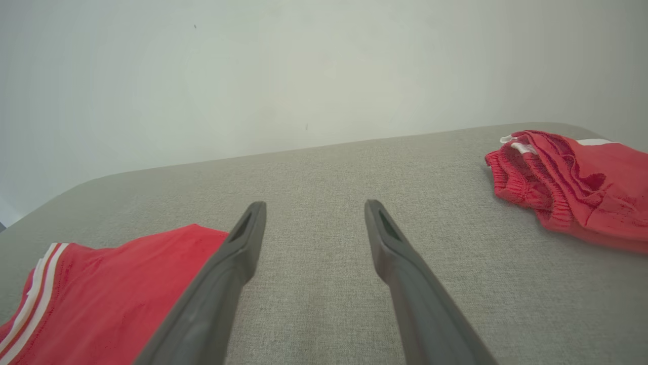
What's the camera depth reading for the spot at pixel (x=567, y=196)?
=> 184 mm
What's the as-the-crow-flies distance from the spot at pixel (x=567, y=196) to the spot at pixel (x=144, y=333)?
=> 322 mm
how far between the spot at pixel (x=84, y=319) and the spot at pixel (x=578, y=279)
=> 358 mm
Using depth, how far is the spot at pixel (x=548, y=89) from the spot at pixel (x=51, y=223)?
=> 953 mm
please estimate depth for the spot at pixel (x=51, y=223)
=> 374 mm
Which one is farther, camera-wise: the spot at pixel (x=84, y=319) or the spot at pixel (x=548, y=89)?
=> The spot at pixel (x=548, y=89)
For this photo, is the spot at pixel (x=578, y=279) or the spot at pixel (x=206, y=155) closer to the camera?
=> The spot at pixel (x=578, y=279)
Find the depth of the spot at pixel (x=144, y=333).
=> 162 mm
